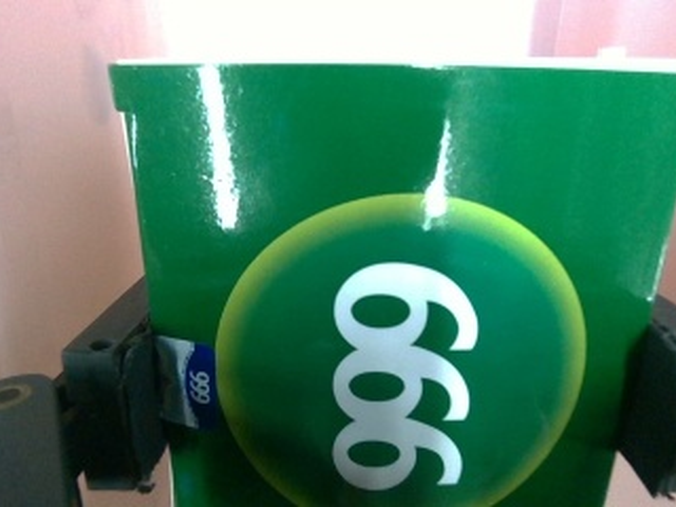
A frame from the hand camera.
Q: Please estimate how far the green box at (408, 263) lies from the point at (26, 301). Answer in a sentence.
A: The distance from the green box at (408, 263) to the point at (26, 301) is 7.5 in.
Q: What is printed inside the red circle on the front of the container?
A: The circle is green, not red.
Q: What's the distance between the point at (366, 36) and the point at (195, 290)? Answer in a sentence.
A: The direct distance between the point at (366, 36) and the point at (195, 290) works out to 5.4 in.
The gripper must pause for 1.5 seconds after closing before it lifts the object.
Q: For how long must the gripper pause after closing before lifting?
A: 1.5 seconds
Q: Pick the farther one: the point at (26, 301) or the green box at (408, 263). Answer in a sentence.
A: Of the two, the point at (26, 301) and the green box at (408, 263), the farther is the point at (26, 301).
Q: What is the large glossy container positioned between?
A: The container is positioned between the two dark gripper fingers.
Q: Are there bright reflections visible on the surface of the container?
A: Yes, bright reflections are visible on its glossy surface.
